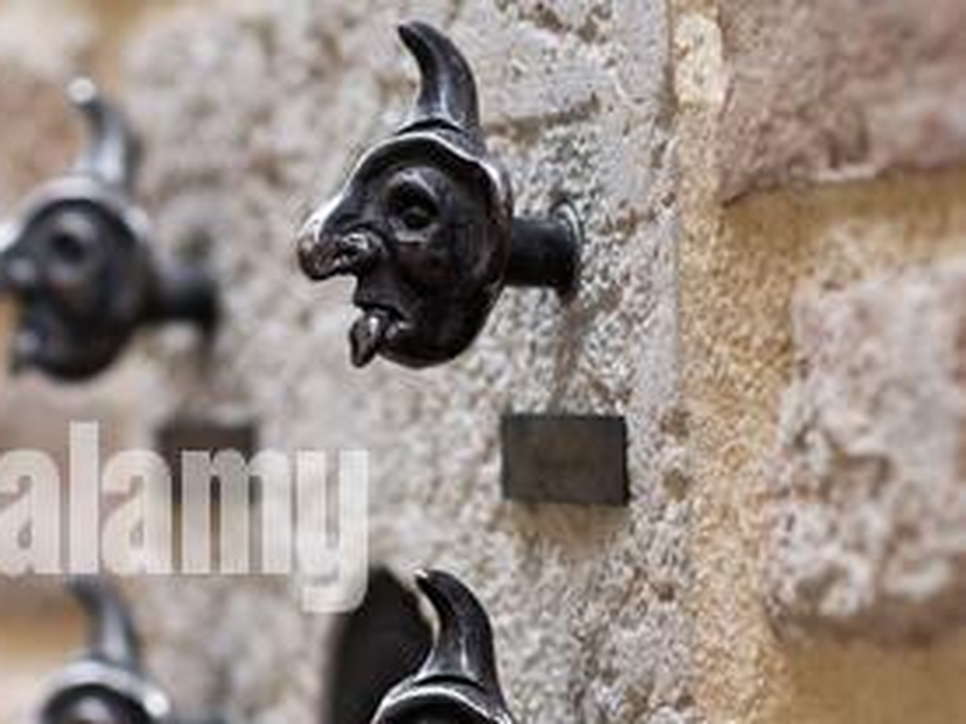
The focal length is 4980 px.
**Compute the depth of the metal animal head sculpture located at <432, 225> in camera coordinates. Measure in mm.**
Around 1146 mm.

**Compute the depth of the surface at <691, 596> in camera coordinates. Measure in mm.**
Around 1149 mm.

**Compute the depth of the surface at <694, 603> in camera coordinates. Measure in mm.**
Around 1149 mm.

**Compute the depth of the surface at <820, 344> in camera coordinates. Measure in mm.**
Around 1109 mm.

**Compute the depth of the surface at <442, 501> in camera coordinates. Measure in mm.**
Around 1255 mm.

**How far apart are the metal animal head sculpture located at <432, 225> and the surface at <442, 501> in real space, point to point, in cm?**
~12.6 cm

